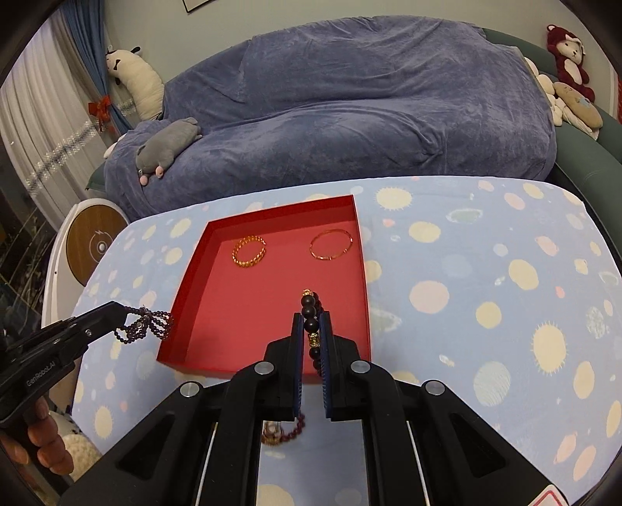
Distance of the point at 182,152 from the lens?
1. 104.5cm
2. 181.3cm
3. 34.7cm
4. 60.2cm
1. 104.5cm
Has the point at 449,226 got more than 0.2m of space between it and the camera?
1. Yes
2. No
1. Yes
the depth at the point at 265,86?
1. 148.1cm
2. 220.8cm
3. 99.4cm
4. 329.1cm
3. 99.4cm
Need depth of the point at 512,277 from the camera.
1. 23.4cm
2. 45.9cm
1. 23.4cm
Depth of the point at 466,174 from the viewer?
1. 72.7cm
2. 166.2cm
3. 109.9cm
1. 72.7cm
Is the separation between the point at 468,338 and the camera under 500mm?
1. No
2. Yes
2. Yes
